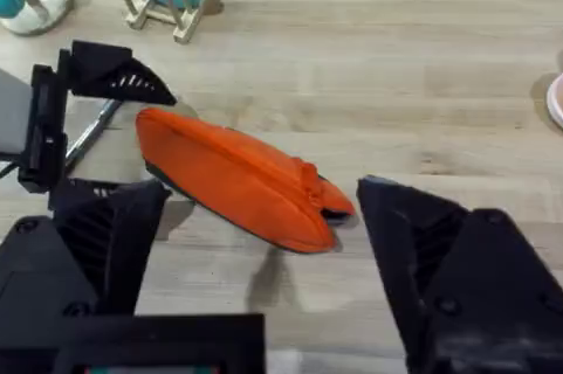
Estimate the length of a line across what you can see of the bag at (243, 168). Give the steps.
True size ≈ 8.4 cm
Endpoints: (220, 215), (258, 139)
Size in pixels = sqrt((258 - 220)^2 + (215 - 139)^2) = 85 px
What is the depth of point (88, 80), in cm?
38.0
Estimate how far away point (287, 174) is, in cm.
37.0
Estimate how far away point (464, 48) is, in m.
0.496
